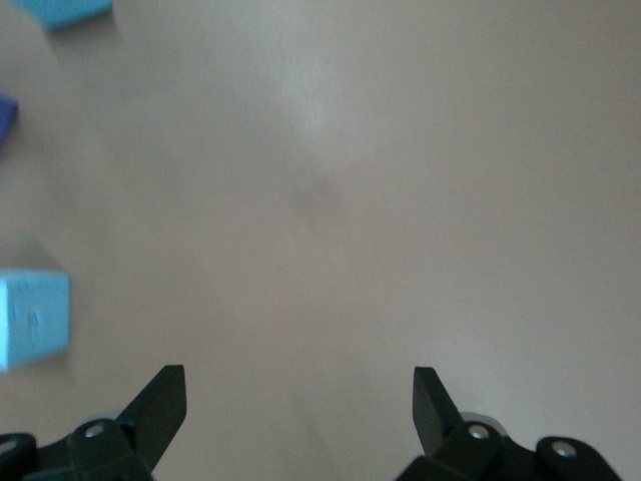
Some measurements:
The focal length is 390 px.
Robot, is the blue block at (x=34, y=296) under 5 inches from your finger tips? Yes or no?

No

